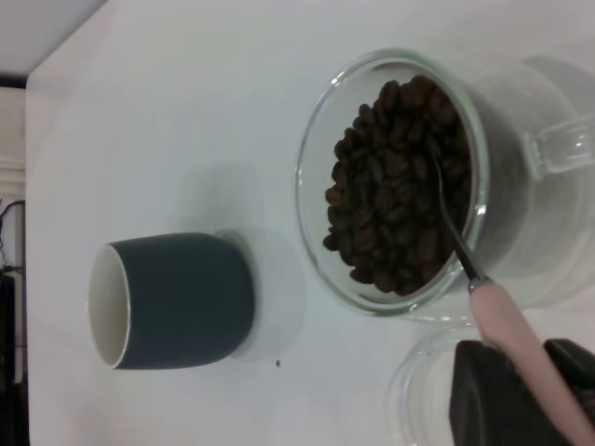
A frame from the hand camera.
Where along the depth axis is the pink spoon near (518,349), counting from the camera? Roughly is fine. Answer in a sentence.
Answer:
It's about 5 inches away.
What's the distance between the spot at pixel (375,199) and the pink spoon near (518,349)? Roughly is fine. Tell me briefly.
Answer:
Looks like 4 inches.
I need to know: is the spot at pixel (375,199) nearer the camera than the spot at pixel (143,409) is?
Answer:
yes
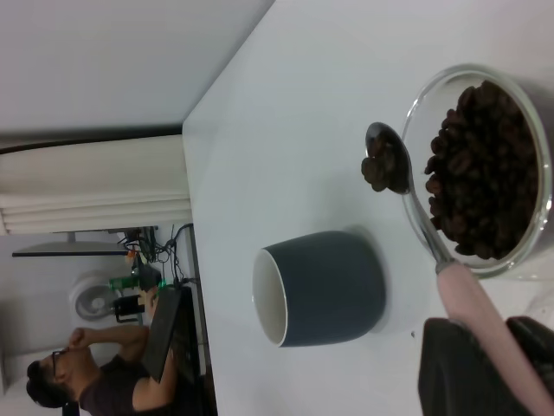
Where along the depth axis is the fan near (91,295), counting from the camera? Roughly is fine. Answer in a sentence.
Answer:
It's about 112 inches away.
What's the distance between the spot at pixel (411,252) and the fan near (91,295)? Roughly is fine. Tell me briefly.
Answer:
Looks like 107 inches.
I need to know: is the person near (82,377) nearer the camera than the spot at pixel (356,345) is?
Answer:
no
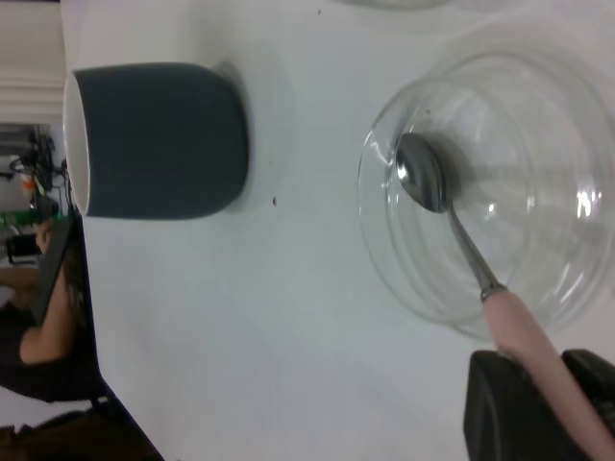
Where along the depth axis is the pink handle near (525,330), counting from the camera? Roughly is fine. Answer in a sentence.
Answer:
It's about 5 inches away.
What's the distance between the pink handle near (525,330) and the spot at pixel (183,65)? Roughly is fine. Tell me briefly.
Answer:
Looks like 11 inches.
I need to know: is the spot at pixel (15,211) nearer the camera than the spot at pixel (552,15) is?
Answer:
no
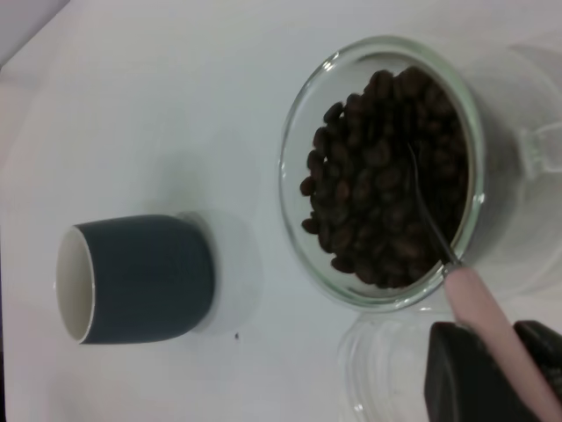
Where along the depth axis is the spot at pixel (163,244), counting from the camera? Roughly is fine. Answer in a sentence.
Answer:
It's about 14 inches away.
What's the distance between the pink spoon near (487,326) and the spot at pixel (514,279)? Roughly is fine. Tell me briefly.
Answer:
Looks like 4 inches.
I need to know: is the spot at pixel (39,56) nearer the camera than the pink spoon near (487,326) is?
Answer:
no
